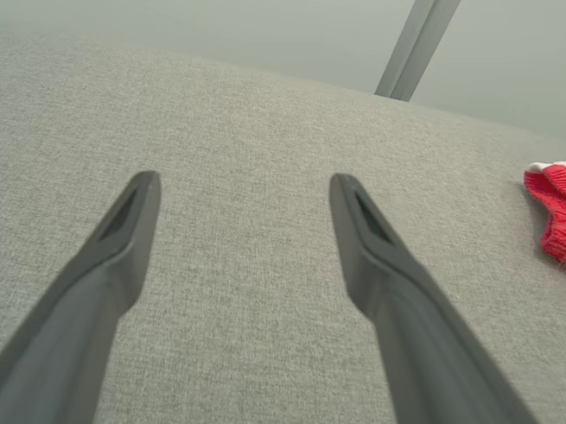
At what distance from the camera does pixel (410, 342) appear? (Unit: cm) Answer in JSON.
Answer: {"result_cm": 7.0}
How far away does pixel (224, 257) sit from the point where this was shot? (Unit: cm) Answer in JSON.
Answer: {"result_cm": 22.7}
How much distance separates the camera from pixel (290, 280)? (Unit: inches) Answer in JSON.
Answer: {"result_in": 9.1}
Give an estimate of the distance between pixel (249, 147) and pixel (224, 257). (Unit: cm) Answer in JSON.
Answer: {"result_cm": 10.6}
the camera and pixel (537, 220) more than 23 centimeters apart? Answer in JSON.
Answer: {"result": true}
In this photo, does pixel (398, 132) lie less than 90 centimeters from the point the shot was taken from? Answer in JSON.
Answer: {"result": true}
